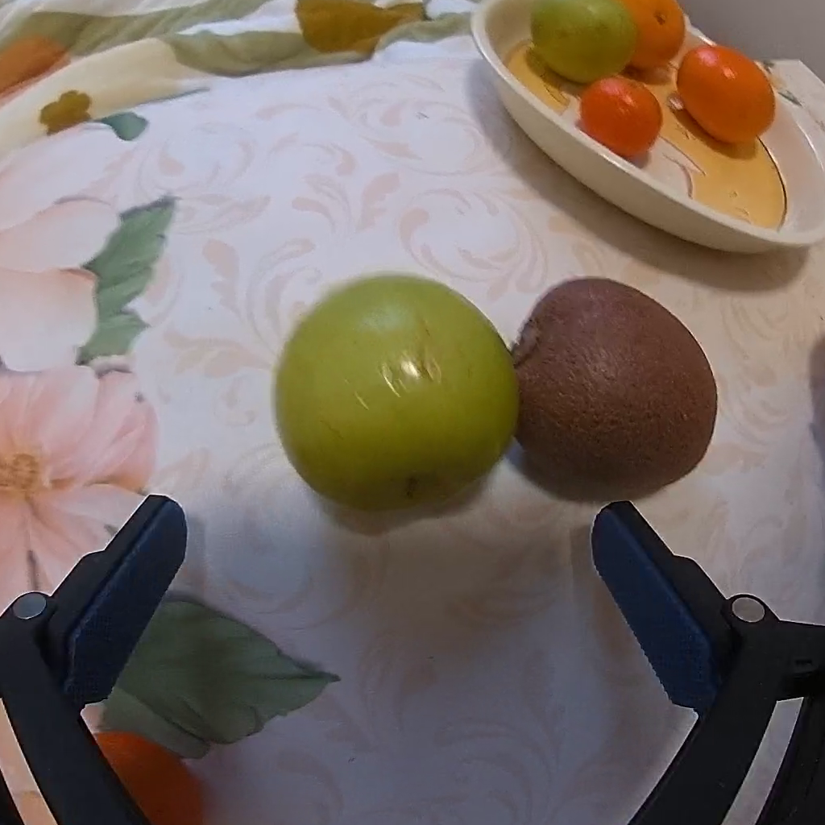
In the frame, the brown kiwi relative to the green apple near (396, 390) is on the right.
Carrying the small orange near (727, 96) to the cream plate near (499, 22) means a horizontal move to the left in the frame.
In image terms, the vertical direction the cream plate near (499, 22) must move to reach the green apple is down.
